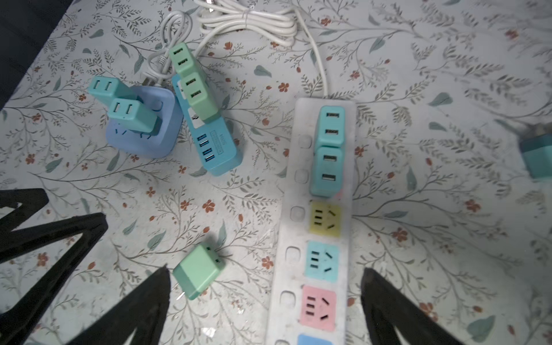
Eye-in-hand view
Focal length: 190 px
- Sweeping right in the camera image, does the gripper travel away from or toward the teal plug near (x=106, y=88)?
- Away from
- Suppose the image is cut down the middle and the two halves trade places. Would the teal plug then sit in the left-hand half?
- No
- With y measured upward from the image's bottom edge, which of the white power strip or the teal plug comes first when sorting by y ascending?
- The white power strip
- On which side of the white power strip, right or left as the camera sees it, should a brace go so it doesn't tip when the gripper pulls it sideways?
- Left
